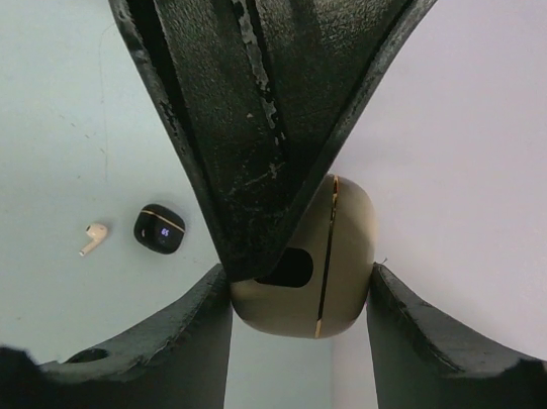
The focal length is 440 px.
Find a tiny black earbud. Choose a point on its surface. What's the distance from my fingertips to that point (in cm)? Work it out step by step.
Where the fingertips would meet: pixel (301, 271), depth ≈ 14.9 cm
Tiny black earbud: pixel (161, 228), depth ≈ 43.3 cm
Forward = object depth - fingertip depth = 43.3 - 14.9 = 28.4 cm
Right of the fingertips ≈ -14.1 cm
Down from the fingertips ≈ -1.0 cm
Total distance = √(forward² + right² + down²) = √(28.4² + (-14.1)² + (-1.0)²) = 31.7 cm
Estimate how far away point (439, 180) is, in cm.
63.5
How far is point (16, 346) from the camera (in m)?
0.347
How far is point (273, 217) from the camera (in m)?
0.109
